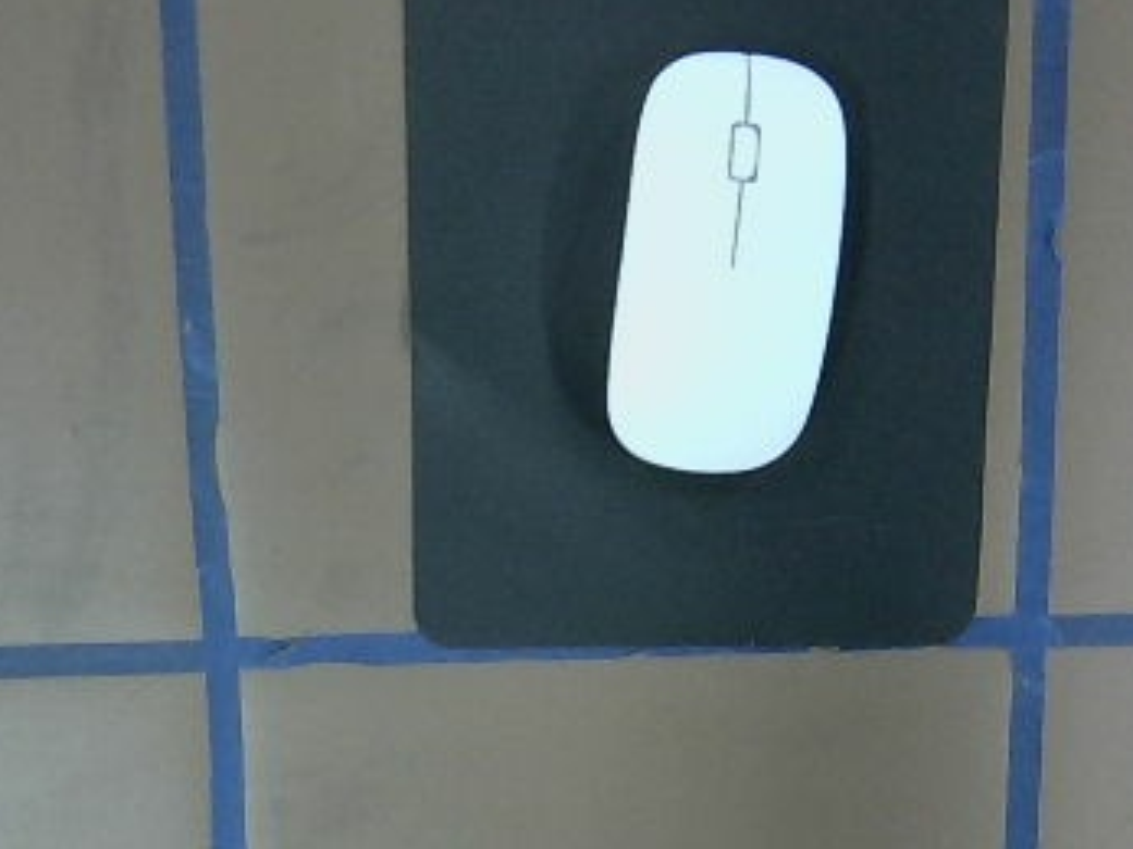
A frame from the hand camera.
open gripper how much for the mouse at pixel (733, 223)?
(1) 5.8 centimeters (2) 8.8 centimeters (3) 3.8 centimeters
(1)
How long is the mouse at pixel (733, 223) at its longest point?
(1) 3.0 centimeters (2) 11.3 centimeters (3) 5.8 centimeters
(2)
